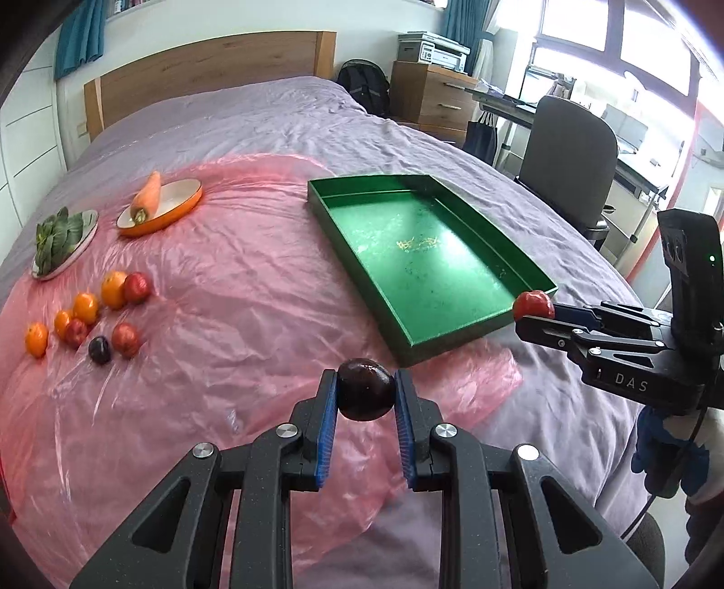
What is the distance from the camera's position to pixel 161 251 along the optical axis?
0.277 m

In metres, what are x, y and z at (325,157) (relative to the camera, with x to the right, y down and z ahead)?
(-0.083, -0.321, 0.536)

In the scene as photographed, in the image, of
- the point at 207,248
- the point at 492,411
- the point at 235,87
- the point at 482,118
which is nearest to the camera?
the point at 492,411

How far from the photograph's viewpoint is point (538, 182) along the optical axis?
91.0 cm

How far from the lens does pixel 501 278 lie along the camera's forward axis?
324 mm

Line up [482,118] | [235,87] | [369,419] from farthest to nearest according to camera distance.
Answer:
[482,118] > [235,87] > [369,419]

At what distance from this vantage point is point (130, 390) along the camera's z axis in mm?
170

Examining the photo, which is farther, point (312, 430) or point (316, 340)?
point (316, 340)

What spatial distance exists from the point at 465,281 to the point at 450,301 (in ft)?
0.147

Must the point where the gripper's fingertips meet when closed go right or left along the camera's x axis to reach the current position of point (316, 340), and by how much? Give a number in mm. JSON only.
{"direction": "left", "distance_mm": 39}

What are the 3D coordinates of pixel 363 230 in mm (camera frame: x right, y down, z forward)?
(0, -99, 351)

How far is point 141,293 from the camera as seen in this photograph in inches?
9.09

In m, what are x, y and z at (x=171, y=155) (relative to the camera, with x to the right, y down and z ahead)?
(-0.521, -0.411, 0.539)

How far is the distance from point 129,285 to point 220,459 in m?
0.275

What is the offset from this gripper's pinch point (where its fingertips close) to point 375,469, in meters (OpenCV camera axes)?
(0.008, 0.069, 0.026)

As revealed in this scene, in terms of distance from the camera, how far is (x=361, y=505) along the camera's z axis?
0.466ft

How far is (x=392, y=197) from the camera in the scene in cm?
42.9

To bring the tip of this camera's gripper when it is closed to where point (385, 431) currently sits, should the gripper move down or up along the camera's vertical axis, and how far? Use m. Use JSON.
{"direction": "down", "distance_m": 0.050}

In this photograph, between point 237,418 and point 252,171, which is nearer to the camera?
point 237,418

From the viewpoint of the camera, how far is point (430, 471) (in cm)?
6.3

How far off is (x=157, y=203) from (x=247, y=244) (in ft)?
0.793

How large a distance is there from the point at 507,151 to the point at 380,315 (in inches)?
76.49

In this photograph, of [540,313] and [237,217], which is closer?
[540,313]

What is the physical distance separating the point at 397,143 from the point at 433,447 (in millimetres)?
756

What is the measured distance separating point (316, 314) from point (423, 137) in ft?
2.487

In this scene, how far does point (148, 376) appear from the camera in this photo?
7.13 inches

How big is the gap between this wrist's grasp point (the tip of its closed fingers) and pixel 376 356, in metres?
0.099
